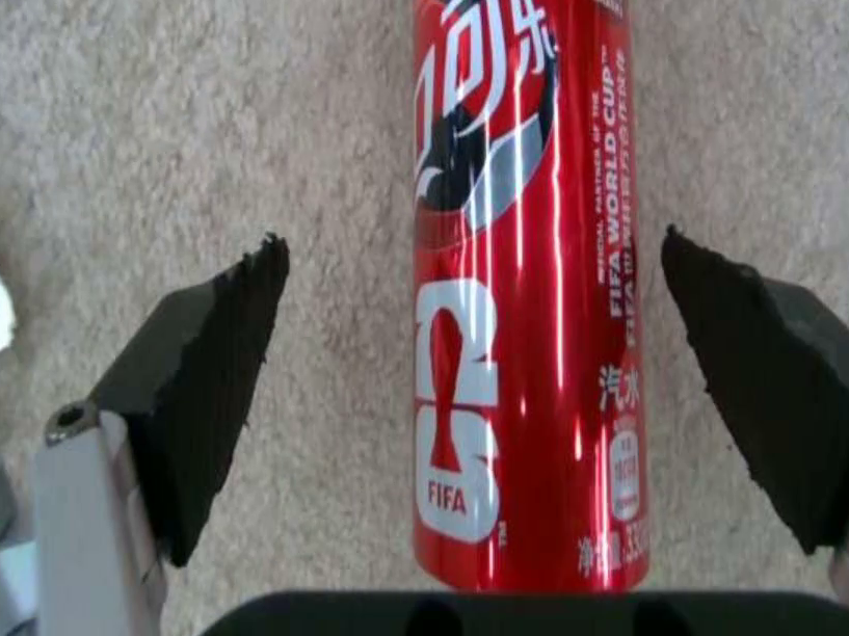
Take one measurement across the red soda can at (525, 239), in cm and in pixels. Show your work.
Actual span ≈ 5.1 cm
Edges: (415, 239), (636, 239)
Apparent span = 636 - 415 = 221 px
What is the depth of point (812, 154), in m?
0.155
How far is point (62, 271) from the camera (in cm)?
16.9
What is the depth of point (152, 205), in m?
0.170
